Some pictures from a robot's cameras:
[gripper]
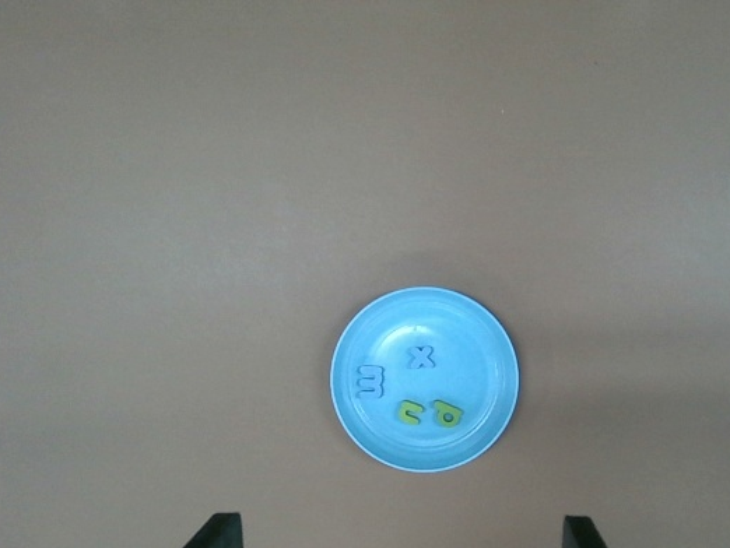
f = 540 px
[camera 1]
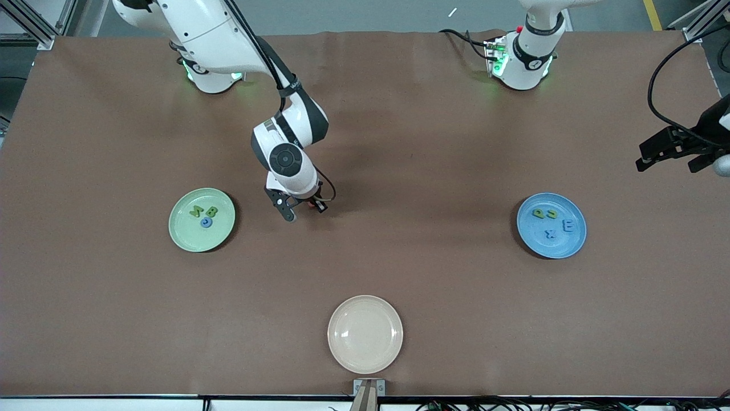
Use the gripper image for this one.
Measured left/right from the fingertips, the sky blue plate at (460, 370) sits 0.036 meters to the right.
